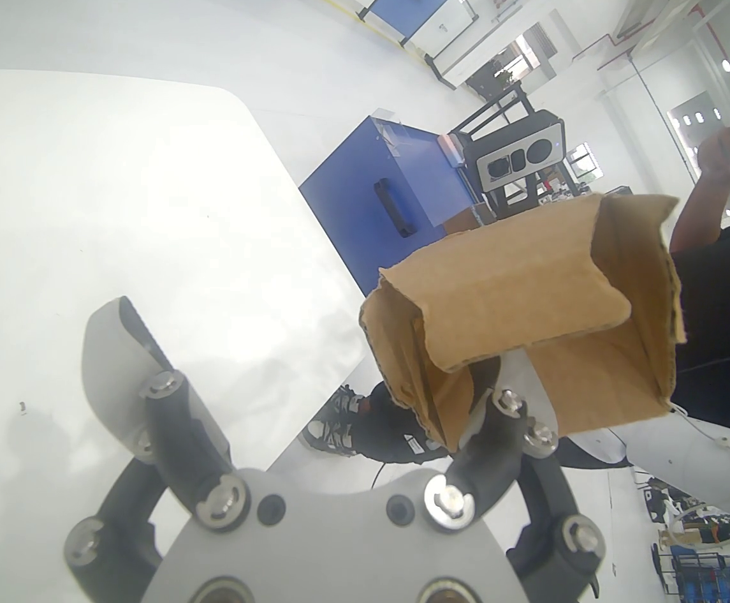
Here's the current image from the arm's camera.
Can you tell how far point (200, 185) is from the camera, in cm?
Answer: ~45.3 cm
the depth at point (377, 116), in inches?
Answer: ~26.7 in
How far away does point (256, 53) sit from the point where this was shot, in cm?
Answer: ~191.1 cm
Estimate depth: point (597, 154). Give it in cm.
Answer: ~556.7 cm
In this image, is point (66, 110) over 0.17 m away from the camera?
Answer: yes
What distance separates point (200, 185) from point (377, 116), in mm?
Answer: ~434 mm
